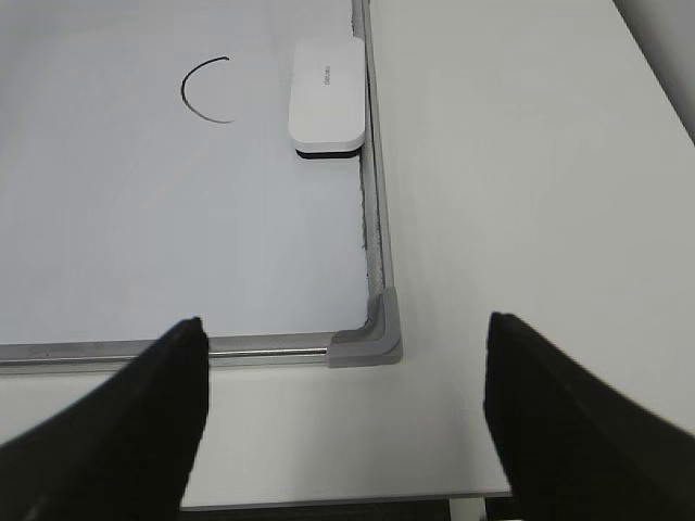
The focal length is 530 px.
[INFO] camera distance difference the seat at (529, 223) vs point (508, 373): No seat visible
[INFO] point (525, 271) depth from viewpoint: 365 mm
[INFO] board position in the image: (164, 240)
